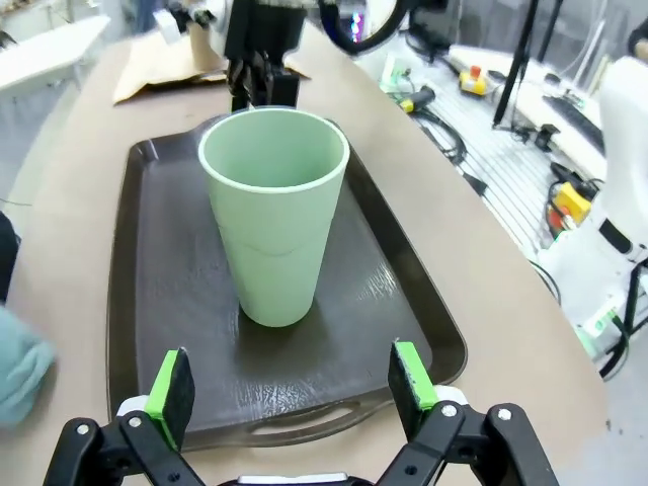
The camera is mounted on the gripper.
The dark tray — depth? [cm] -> 28.2
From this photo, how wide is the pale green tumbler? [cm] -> 7.4
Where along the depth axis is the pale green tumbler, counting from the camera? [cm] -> 25.8
